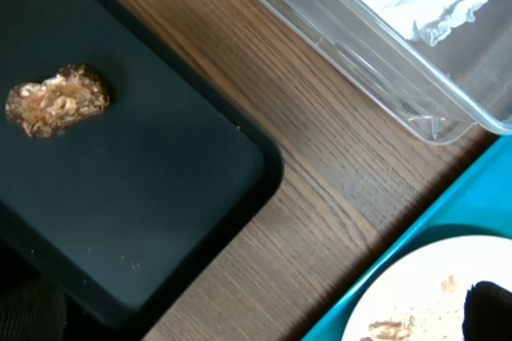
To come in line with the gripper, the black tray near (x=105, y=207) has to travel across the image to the right.
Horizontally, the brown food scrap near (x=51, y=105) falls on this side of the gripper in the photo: left
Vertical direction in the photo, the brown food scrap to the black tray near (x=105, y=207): down.
